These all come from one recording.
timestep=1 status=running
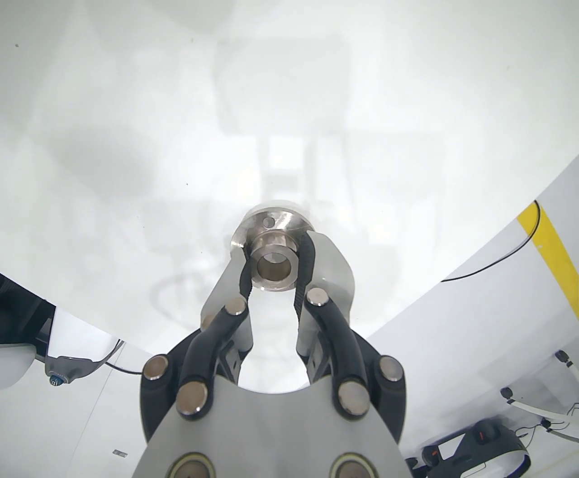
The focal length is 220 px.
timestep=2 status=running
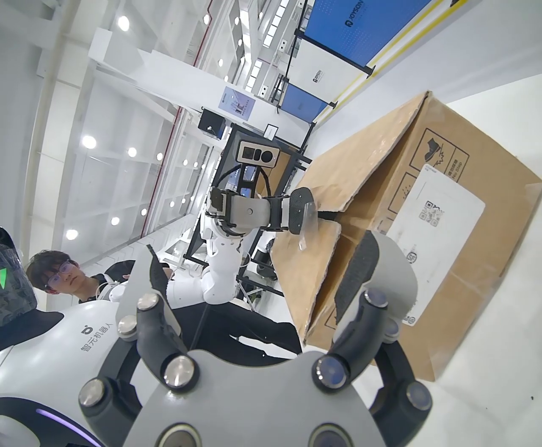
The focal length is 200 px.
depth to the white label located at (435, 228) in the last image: 17.6 cm
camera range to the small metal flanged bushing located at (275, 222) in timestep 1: 13.2 cm
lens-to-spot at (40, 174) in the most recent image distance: 307.9 cm
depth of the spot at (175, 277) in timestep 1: 16.0 cm
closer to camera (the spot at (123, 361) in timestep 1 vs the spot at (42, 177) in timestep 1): the spot at (42, 177) in timestep 1
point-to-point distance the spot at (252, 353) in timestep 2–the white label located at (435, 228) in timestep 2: 95.9 cm
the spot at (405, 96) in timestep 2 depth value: 161.4 cm
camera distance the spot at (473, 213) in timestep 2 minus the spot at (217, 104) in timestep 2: -373.7 cm
